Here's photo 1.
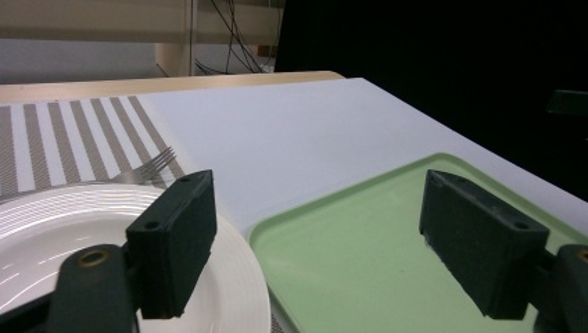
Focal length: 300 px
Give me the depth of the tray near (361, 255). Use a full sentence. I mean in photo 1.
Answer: The depth at the tray near (361, 255) is 28.5 centimeters.
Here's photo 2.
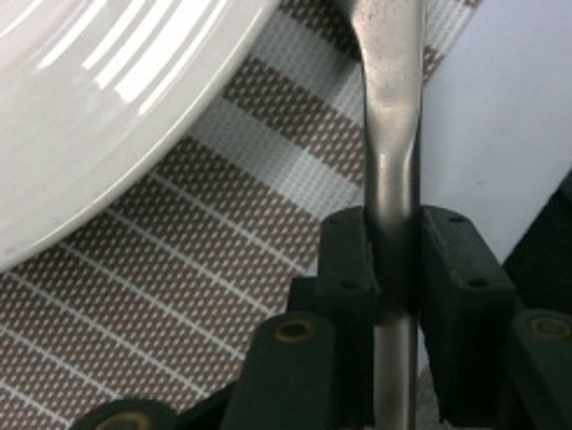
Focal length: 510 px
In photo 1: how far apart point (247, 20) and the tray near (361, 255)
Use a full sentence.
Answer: distance from point (247, 20) to the tray near (361, 255) is roughly 124.8 centimeters
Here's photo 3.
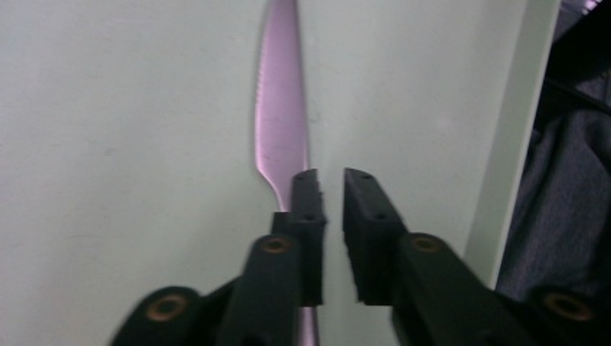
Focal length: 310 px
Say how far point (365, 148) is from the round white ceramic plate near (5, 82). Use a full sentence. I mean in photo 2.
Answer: From point (365, 148) to the round white ceramic plate near (5, 82) it is 6.5 centimeters.
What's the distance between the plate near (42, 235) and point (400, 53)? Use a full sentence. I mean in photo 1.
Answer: The distance of the plate near (42, 235) from point (400, 53) is about 104.5 centimeters.
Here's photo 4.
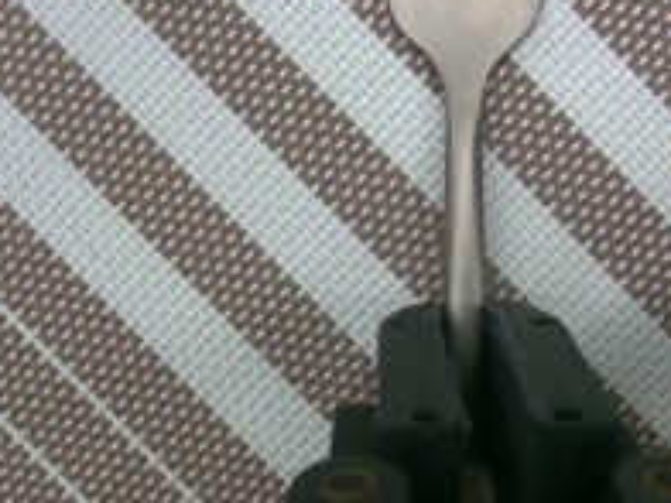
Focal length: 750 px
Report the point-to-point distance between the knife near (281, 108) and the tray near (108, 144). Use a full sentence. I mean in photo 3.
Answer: Going straight from the knife near (281, 108) to the tray near (108, 144) covers 7.3 centimeters.
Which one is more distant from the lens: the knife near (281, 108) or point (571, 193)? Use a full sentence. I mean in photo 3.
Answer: Of the knife near (281, 108) and point (571, 193), the one with the larger depth is point (571, 193).
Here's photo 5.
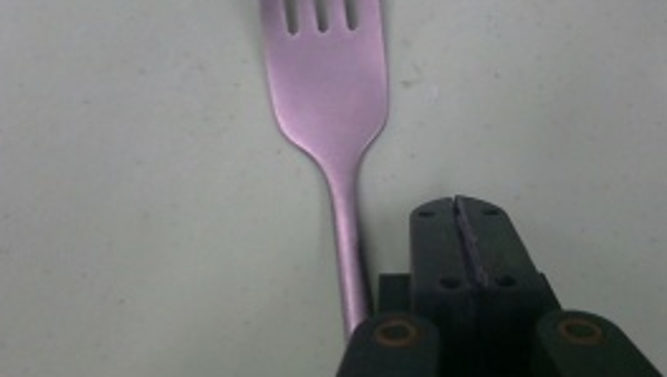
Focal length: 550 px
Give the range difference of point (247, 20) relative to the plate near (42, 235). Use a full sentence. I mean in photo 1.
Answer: Along the optical axis, point (247, 20) is offset behind the plate near (42, 235) by 107.2 centimeters.
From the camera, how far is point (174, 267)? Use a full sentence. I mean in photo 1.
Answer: Along the camera's viewing axis, point (174, 267) is 6.2 centimeters out.
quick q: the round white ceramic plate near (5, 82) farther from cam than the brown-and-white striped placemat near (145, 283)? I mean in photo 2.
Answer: no
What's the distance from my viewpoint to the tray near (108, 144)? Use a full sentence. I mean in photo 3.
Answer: Seen from the camera, the tray near (108, 144) lies at a depth of 12.8 centimeters.
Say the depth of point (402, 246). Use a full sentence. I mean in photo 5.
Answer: The z-distance from the camera to point (402, 246) is 10.9 centimeters.
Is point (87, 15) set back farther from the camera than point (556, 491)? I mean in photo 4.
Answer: yes
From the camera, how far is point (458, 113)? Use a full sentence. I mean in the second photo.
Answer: The distance between the camera and point (458, 113) comes out to 10.8 centimeters.
